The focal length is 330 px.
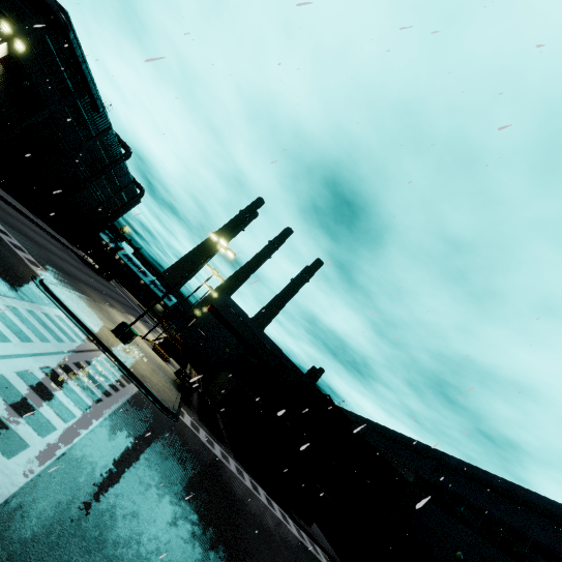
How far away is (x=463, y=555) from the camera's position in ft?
65.3

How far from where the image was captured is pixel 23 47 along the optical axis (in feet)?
85.4

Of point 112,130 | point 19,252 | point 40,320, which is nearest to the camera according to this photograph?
point 40,320

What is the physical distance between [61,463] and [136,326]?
3338cm

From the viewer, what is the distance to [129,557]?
21.8 ft

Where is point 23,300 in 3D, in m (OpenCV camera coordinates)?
(-10.62, 0.79, 13.69)

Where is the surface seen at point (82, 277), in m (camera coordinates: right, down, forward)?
(-21.60, -0.38, 36.04)

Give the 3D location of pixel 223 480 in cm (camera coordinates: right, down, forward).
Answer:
(-291, 1000, 1691)

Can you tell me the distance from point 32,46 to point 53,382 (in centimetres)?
3367

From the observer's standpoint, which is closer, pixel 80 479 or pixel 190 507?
pixel 80 479

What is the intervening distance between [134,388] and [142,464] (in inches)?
281

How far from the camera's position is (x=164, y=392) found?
20838mm

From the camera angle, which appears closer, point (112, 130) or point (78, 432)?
point (78, 432)

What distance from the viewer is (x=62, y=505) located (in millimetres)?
6237

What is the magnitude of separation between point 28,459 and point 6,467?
65 cm

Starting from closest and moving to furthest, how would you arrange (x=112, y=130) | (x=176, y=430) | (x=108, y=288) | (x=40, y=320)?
(x=40, y=320) → (x=176, y=430) → (x=112, y=130) → (x=108, y=288)

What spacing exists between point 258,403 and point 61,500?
20.9 meters

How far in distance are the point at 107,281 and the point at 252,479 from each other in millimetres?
53482

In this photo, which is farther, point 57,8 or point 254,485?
point 57,8

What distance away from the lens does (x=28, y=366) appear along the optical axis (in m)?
9.46

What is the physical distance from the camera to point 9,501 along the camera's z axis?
5.35 m

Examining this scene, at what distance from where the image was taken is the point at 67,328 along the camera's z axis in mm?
15788

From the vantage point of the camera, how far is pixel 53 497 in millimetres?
6209
